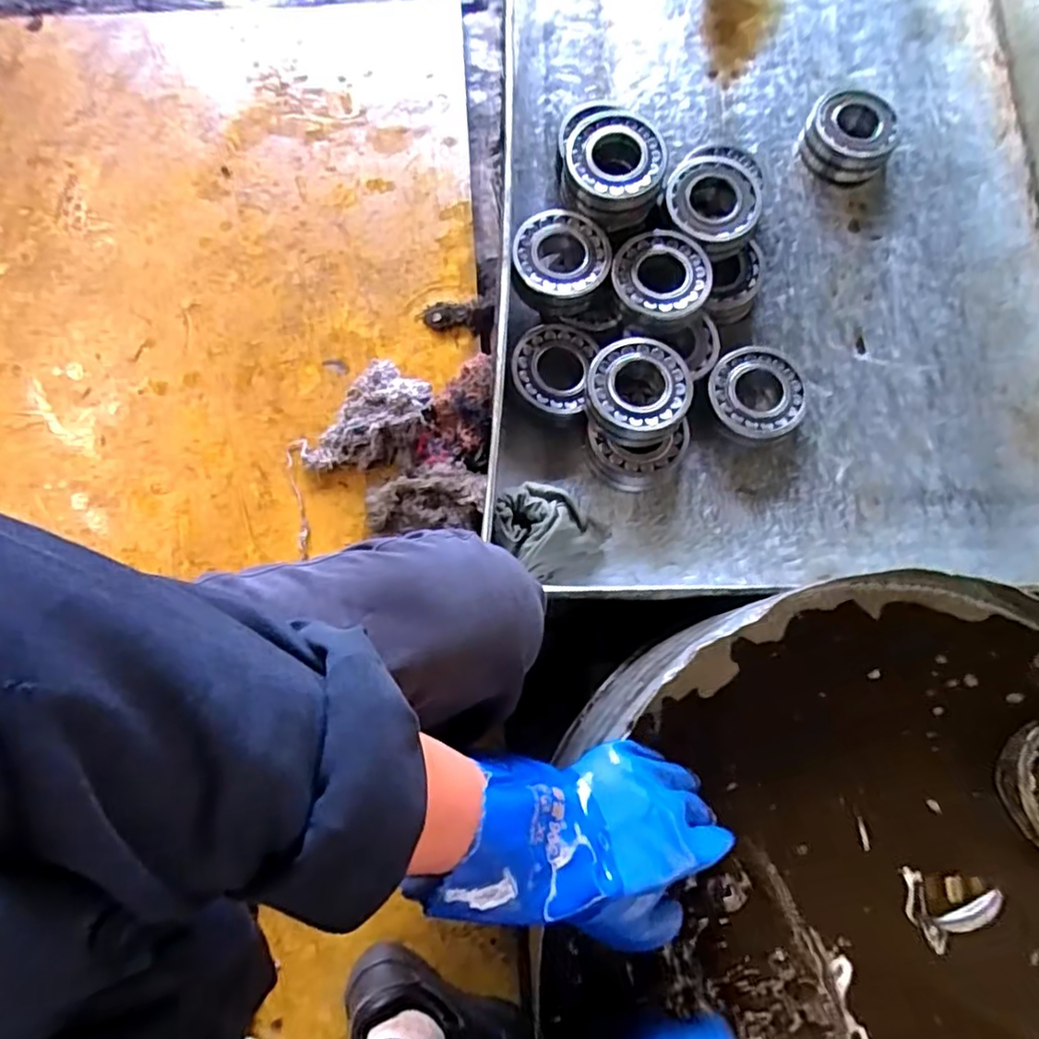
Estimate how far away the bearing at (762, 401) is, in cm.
75.1
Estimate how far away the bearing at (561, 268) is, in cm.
72.9
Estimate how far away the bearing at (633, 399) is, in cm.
71.0
